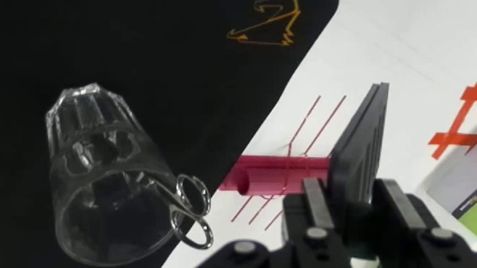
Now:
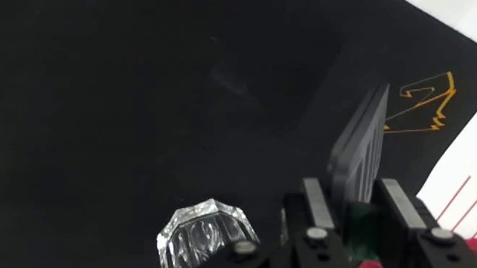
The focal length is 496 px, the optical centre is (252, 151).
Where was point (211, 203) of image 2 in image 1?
[94, 86]
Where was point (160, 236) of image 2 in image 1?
[49, 113]
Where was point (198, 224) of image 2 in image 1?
[82, 99]
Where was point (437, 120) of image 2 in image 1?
[287, 37]
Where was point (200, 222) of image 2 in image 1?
[83, 98]
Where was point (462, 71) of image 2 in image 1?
out of view
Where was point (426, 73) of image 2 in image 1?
out of view
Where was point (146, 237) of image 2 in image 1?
[36, 116]
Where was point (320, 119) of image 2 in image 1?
[188, 21]
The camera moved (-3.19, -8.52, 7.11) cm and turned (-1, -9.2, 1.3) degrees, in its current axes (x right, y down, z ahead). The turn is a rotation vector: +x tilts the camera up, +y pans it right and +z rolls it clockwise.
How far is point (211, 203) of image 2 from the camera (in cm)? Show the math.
In image 1: (94, 86)
Lens distortion: small
Corrected for the turn = (94, 86) rotated by (1, 9.2, -1.3) degrees = (176, 82)
Shift in y = 82 − 203 = -121 px
Pixels from centre = 82 − 151 = -69 px
Depth = (focal length × move down − pixels from centre × move ahead) / shift = (496 × (-8.52) − (-69) × 7.11) / (-121) = (-4225.92 − (-490.59)) / (-121) = -3735.33 / (-121) = 30.9 cm
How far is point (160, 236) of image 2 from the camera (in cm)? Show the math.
In image 1: (49, 113)
Lens distortion: small
Corrected for the turn = (49, 113) rotated by (1, 9.2, -1.3) degrees = (136, 110)
Shift in y = 110 − 236 = -126 px
Pixels from centre = 110 − 151 = -41 px
Depth = (focal length × move down − pixels from centre × move ahead) / shift = (496 × (-8.52) − (-41) × 7.11) / (-126) = (-4225.92 − (-291.51)) / (-126) = -3934.41 / (-126) = 31.2 cm
